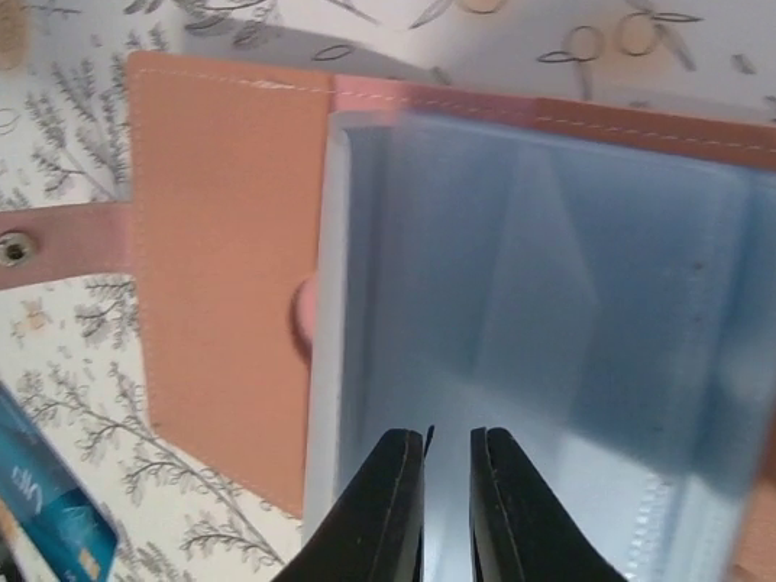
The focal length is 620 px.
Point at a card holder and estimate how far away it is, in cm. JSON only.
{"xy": [553, 267], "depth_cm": 10.7}
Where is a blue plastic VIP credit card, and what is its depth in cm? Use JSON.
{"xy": [58, 516], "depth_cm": 22.9}
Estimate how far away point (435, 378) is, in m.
0.127
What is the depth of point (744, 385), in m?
0.092
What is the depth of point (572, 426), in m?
0.107
